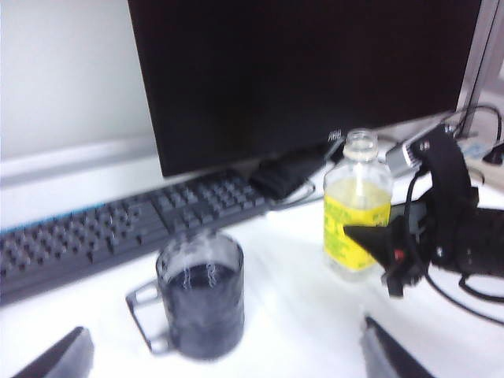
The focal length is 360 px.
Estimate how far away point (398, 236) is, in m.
0.309
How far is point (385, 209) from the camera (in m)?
0.358
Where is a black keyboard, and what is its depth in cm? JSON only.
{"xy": [51, 252], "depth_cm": 43.8}
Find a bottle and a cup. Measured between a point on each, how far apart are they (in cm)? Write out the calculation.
Bottle: pixel (357, 185), depth ≈ 35.0 cm
Cup: pixel (213, 297), depth ≈ 29.3 cm
Offset in the image plane ≈ 16.3 cm
Depth offset = 35.0 − 29.3 = 5.7 cm
Straight-line distance = √(offset in the image plane² + depth offset²) = √(16.3² + 5.7²) = 17.3 cm
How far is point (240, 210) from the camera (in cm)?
50.3
